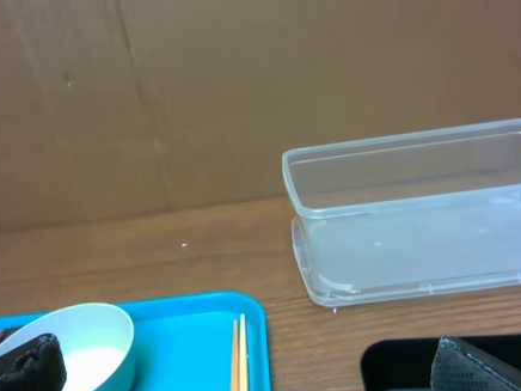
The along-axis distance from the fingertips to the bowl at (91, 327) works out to 0.21 m.
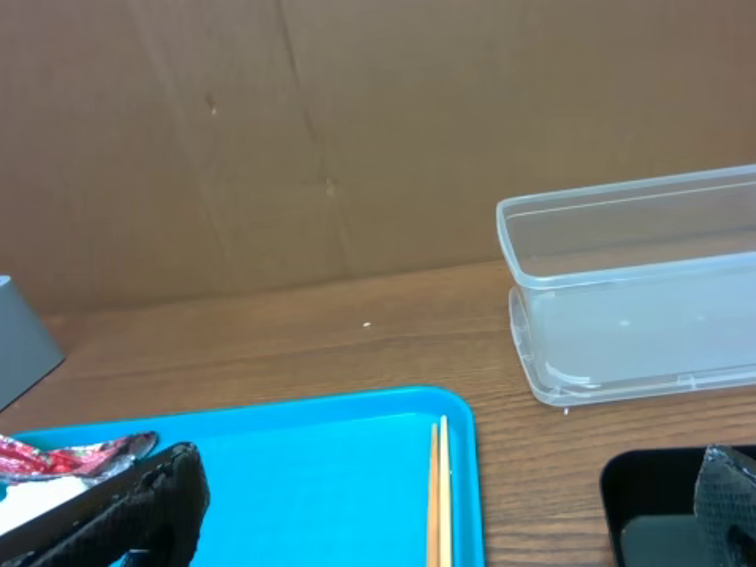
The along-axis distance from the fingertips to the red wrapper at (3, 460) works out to 0.21 m.
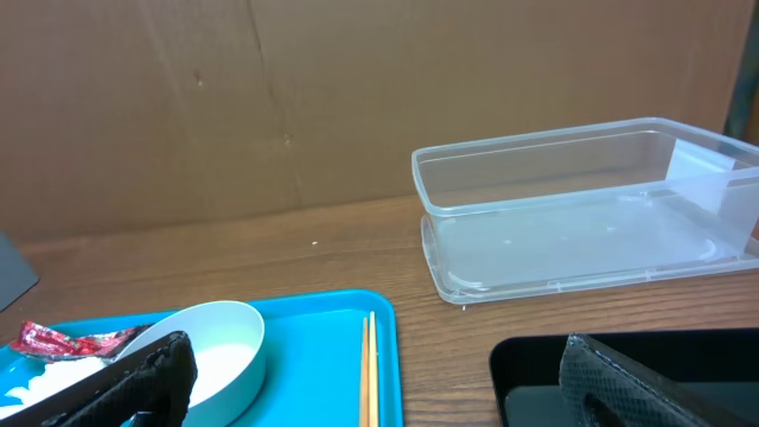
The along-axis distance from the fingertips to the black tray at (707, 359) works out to 0.12 m.
